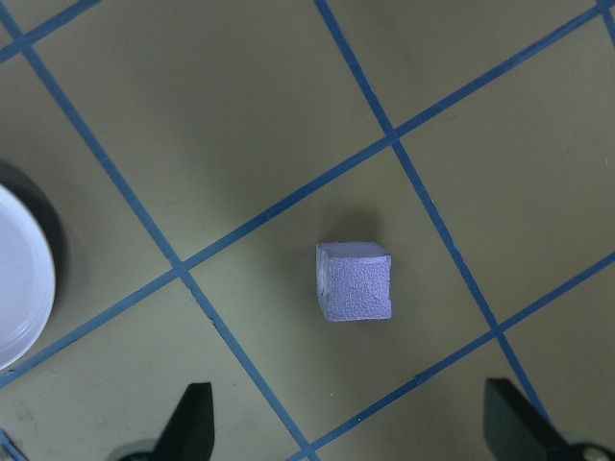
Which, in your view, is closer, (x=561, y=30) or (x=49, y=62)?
(x=49, y=62)

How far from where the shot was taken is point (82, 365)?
431 mm

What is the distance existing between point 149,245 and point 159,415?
17.6 cm

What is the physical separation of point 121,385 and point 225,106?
0.291m

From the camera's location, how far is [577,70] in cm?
43.9

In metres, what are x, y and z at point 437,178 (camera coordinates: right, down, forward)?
(0.124, -0.049, 0.441)

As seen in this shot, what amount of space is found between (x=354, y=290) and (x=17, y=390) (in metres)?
0.341

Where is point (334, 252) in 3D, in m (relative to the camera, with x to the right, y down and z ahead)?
(0.020, 0.022, 0.397)

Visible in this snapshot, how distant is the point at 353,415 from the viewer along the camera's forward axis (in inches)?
18.67

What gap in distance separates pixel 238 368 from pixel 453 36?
15.18 inches

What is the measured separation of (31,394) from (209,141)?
0.301 meters

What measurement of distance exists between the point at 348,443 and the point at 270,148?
32.3 cm

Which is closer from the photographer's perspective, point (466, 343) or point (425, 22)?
point (425, 22)

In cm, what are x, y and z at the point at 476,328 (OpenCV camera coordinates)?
(17.4, 10.8, 47.4)

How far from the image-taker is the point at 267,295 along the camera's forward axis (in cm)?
44.1

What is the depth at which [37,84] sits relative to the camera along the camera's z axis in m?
0.385

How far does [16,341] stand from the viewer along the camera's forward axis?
0.406 meters

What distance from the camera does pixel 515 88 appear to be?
43.5 centimetres

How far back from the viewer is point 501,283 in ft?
1.537

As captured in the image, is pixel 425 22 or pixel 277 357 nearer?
pixel 425 22

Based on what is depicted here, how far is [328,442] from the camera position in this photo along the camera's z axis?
47.6 cm
